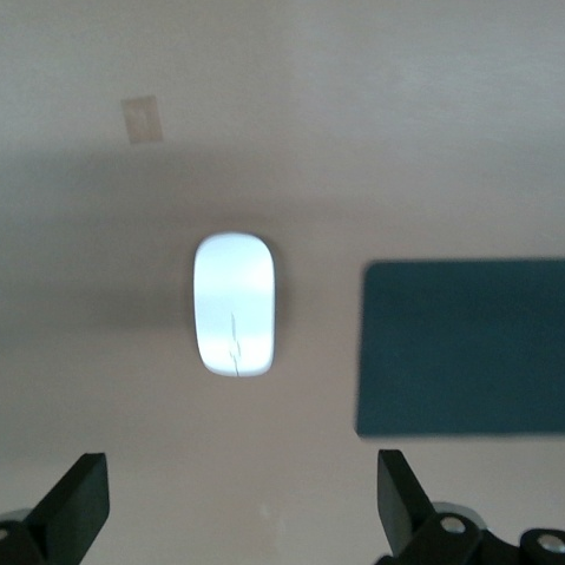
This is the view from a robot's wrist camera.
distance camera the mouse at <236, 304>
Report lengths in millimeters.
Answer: 342 mm
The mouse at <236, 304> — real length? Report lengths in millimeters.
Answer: 114 mm
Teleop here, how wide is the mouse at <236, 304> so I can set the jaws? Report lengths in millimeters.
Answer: 61 mm
